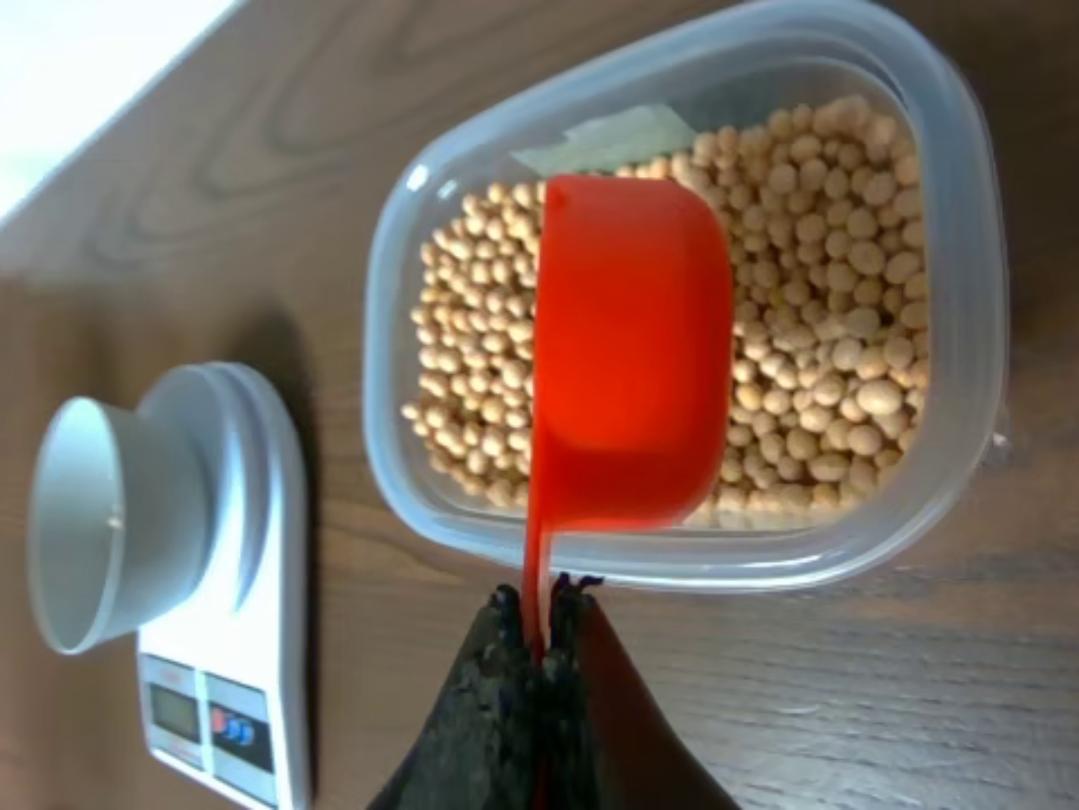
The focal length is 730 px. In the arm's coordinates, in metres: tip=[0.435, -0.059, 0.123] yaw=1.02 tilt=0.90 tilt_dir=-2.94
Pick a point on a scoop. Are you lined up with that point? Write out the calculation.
Scoop: at (635, 284)
Where the gripper would land if lowered straight down: (850, 602)
Error right in the picture: about 0.012 m (measured in the arm's xy plane; from this camera angle, the point appears left of the landing spot)
Error up in the picture: about 0.052 m
Picture right, in the arm's axes = (cos(yaw), sin(yaw)) = (cos(1.02), sin(1.02)) = (0.523, 0.852)
Picture up, in the arm's axes = (-sin(yaw), cos(yaw)) = (-0.852, 0.523)
Move = error right * picture right + error up * picture up = 0.012 * (0.523, 0.852) + 0.052 * (-0.852, 0.523) = (-0.038, 0.037) m
New position = tip + move = (0.435, -0.059) + (-0.038, 0.037) = (0.397, -0.022) m
Length of the move = sqrt((-0.038)^2 + 0.037^2) = 0.053 m
Lined up (within 0.02 m)? 0.053 >= 0.02, so no
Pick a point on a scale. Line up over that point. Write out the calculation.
Scale: at (221, 649)
Where the gripper would land if lowered straight down: (850, 602)
Error right in the picture: about -0.299 m
Error up in the picture: about -0.040 m
Picture right, in the arm's axes = (cos(yaw), sin(yaw)) = (cos(1.02), sin(1.02)) = (0.523, 0.852)
Picture up, in the arm's axes = (-sin(yaw), cos(yaw)) = (-0.852, 0.523)
Move = error right * picture right + error up * picture up = -0.299 * (0.523, 0.852) + (-0.040) * (-0.852, 0.523) = (-0.122, -0.276) m
New position = tip + move = (0.435, -0.059) + (-0.122, -0.276) = (0.313, -0.335) m
Length of the move = sqrt((-0.122)^2 + (-0.276)^2) = 0.302 m
Already lined up (within 0.02 m)? 0.302 >= 0.02, so no
